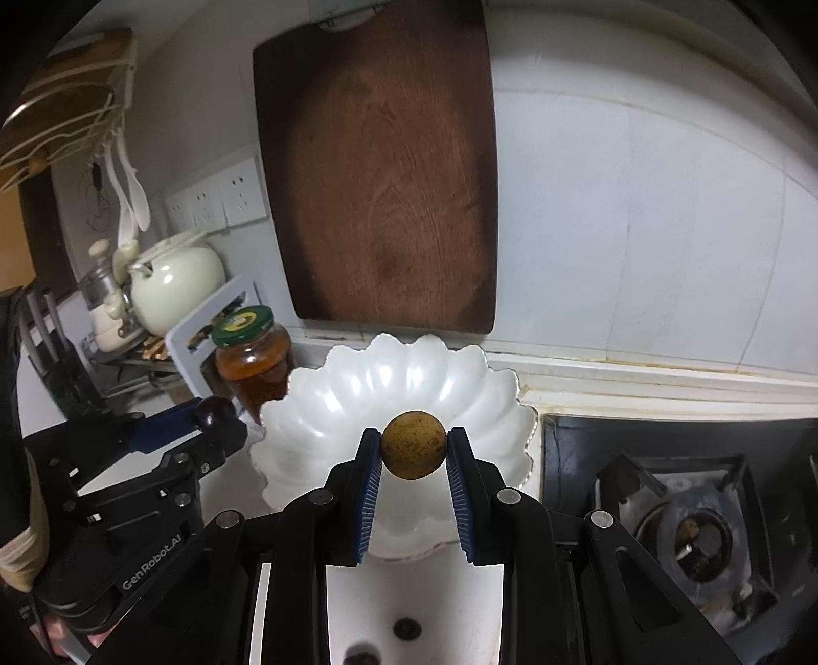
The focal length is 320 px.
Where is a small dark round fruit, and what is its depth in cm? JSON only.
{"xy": [413, 442], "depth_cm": 10.9}
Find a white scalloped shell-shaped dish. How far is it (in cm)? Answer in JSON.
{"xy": [316, 428], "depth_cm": 35.8}
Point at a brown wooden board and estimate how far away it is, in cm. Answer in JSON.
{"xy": [376, 118], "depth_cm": 24.4}
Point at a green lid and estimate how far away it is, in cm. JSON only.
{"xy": [245, 324], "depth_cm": 32.7}
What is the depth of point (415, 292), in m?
0.347
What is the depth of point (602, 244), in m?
0.281
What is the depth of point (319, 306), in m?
0.400
